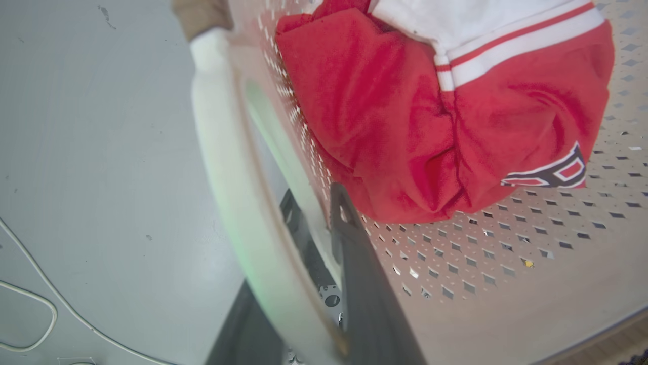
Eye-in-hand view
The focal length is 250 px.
Compare the spot at (85, 341) with the spot at (287, 45): which one is closer to the camera?
(1) the spot at (287, 45)
(2) the spot at (85, 341)
1
Compare the spot at (92, 227) with the spot at (378, 78): which one is closer to the camera?
(1) the spot at (92, 227)
(2) the spot at (378, 78)
2
Compare the spot at (57, 80) with the spot at (317, 48): which one is closer to the camera?
(1) the spot at (317, 48)
(2) the spot at (57, 80)
1
I'd like the distance from the camera to the spot at (297, 40).
(1) 10.0 centimeters
(2) 6.5 centimeters
(3) 15.4 centimeters
(4) 23.6 centimeters
3
Checking: how far is the spot at (85, 341) from the spot at (297, 40)?
(1) 45.0 centimeters
(2) 81.7 centimeters
2
